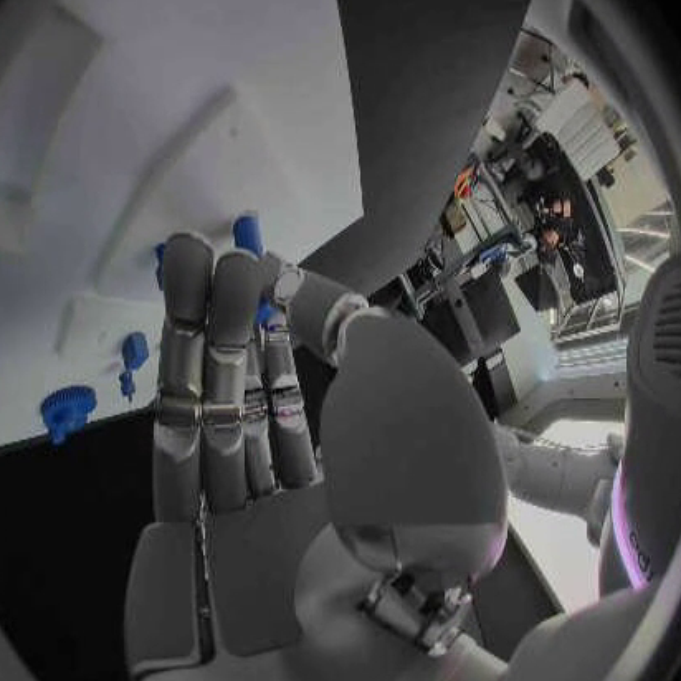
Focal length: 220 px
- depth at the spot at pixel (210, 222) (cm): 10
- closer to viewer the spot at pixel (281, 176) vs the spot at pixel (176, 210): spot at pixel (176, 210)
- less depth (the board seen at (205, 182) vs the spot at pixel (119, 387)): board seen at (205, 182)
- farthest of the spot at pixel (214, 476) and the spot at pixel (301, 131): spot at pixel (301, 131)
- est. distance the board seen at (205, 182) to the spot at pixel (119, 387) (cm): 22
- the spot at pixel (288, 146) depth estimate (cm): 10
